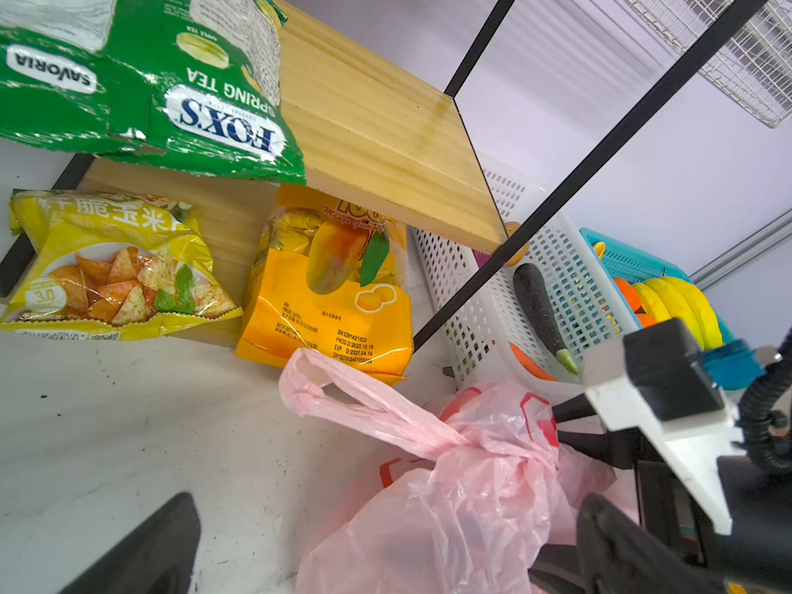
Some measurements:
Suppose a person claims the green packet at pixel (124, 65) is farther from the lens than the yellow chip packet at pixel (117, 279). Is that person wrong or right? wrong
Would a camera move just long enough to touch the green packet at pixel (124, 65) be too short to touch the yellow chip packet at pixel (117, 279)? yes
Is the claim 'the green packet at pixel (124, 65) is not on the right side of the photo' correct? yes
